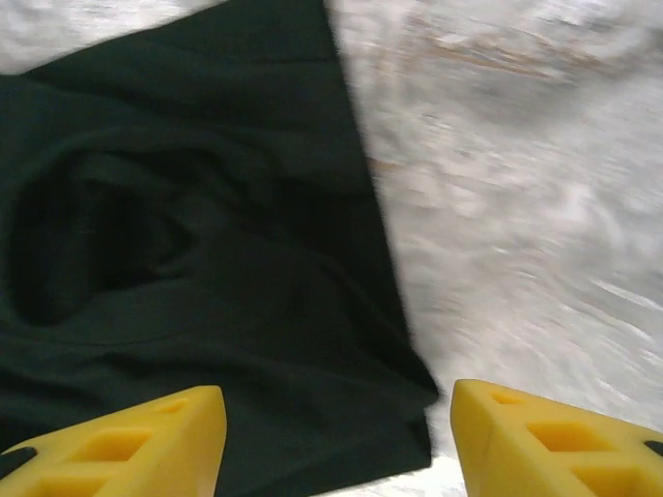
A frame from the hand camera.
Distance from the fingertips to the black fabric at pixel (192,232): eleven centimetres.
